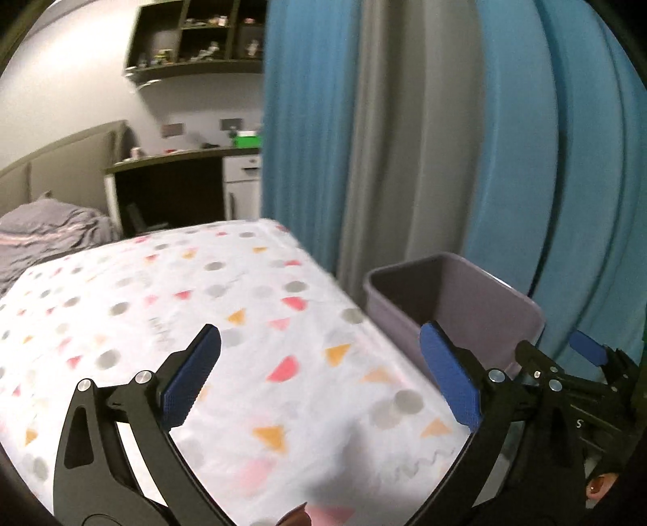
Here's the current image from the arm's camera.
- Give an estimate of the distance between the spot at pixel (432, 246) and the dark desk at (174, 189). In millimetres, please. Digits only.
= 1496
- Depth estimate for the dark desk at (174, 189), please. In millimetres, please. Digits only.
= 1317
- How far does the camera sit from the spot at pixel (192, 314) (millimetres)? Digits only.
= 282
- Which one is more in the foreground, the bin at (464, 291) or the spot at pixel (249, 103)?
= bin at (464, 291)
- Which lies at the greater depth: the spot at pixel (466, 236) or the spot at pixel (201, 206)?
= spot at pixel (201, 206)
